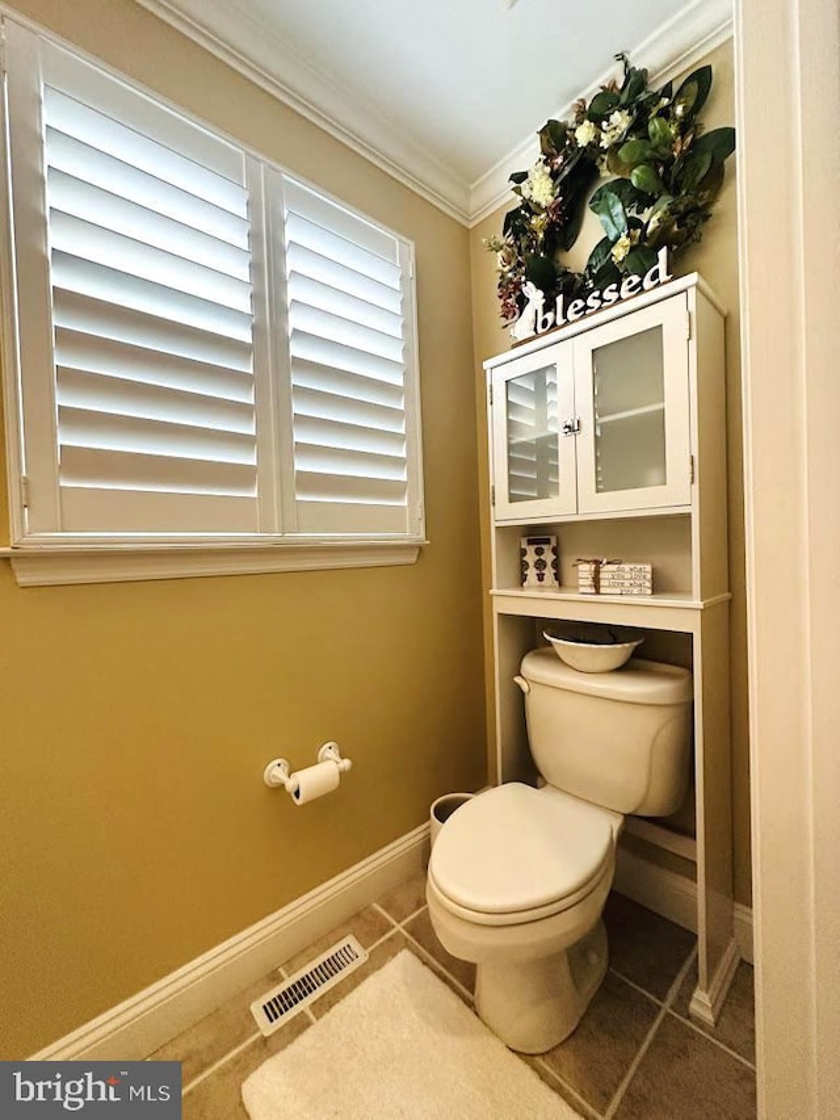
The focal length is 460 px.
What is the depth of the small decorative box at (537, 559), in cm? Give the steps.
Edges: (540, 535), (540, 589)
Physical size ≈ 19.0 cm
Size in the image = 589 − 535 = 54 px
Depth = focal length × physical size ÷ size in the image = 460 × 19.0 ÷ 54 = 161.9 cm
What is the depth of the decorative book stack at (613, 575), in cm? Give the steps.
Edges: (576, 575), (652, 580)
Physical size ≈ 21.7 cm
Size in the image = √((652 − 576)² + (580 − 575)²) = 76 px
Depth = focal length × physical size ÷ size in the image = 460 × 21.7 ÷ 76 = 131.3 cm
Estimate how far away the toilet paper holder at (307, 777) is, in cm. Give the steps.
Edges: (266, 786), (350, 759)
Physical size ≈ 23.9 cm
Size in the image = √((350 − 266)² + (786 − 759)²) = 88 px
Depth = focal length × physical size ÷ size in the image = 460 × 23.9 ÷ 88 = 124.9 cm
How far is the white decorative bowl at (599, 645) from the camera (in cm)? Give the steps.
Edges: (542, 634), (643, 641)
Physical size ≈ 29.4 cm
Size in the image = √((643 − 542)² + (641 − 634)²) = 101 px
Depth = focal length × physical size ÷ size in the image = 460 × 29.4 ÷ 101 = 133.9 cm
